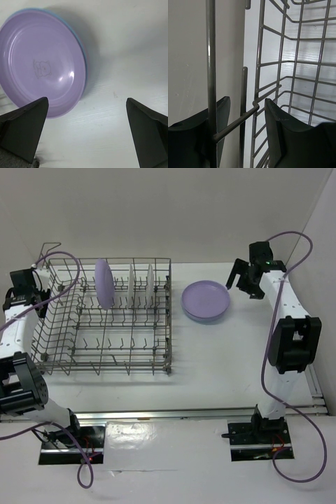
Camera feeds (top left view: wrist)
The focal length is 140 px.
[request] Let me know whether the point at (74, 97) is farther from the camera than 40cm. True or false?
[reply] False
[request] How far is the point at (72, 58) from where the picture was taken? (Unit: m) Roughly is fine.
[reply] 0.25m
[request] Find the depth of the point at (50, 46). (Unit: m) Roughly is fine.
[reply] 0.25m
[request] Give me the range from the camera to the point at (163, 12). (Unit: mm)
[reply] 220mm
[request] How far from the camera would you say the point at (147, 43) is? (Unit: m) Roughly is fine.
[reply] 0.24m
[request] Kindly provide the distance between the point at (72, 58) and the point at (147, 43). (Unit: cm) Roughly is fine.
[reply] 14cm
